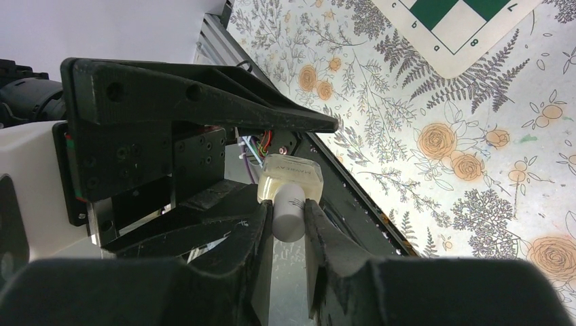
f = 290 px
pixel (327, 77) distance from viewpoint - 42 centimetres
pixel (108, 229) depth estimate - 15 centimetres
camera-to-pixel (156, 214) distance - 18 centimetres
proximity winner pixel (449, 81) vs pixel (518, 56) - Pixel (518, 56)
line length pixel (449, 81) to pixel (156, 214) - 30 centimetres
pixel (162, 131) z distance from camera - 15 centimetres
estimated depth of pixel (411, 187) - 35 centimetres
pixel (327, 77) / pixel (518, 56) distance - 22 centimetres
